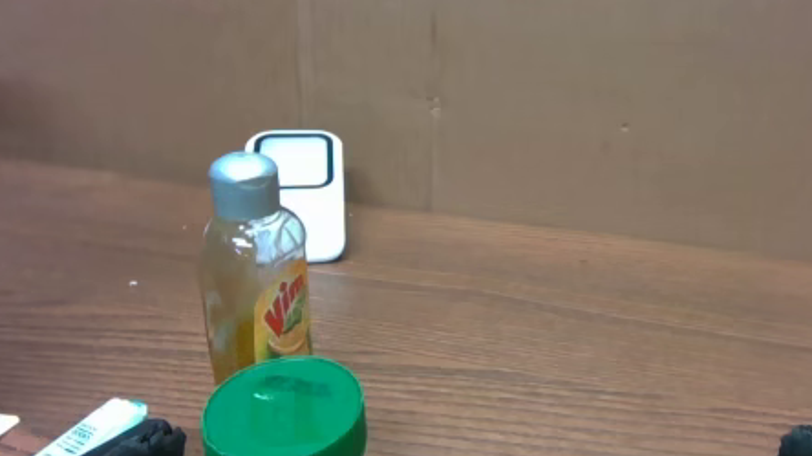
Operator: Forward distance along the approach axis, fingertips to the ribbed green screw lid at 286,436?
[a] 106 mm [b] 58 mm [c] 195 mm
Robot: a
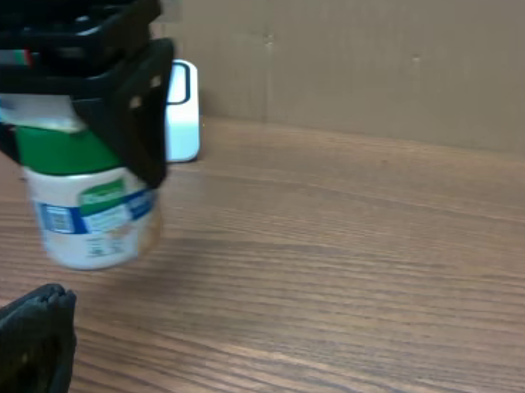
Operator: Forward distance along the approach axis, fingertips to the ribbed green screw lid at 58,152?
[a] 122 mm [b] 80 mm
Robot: a
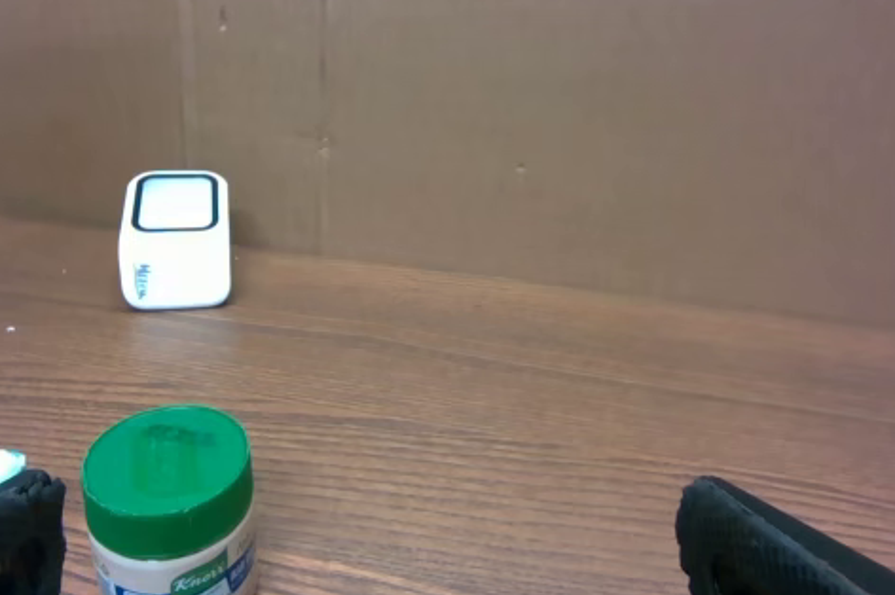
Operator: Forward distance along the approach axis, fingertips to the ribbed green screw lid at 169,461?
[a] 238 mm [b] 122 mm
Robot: b
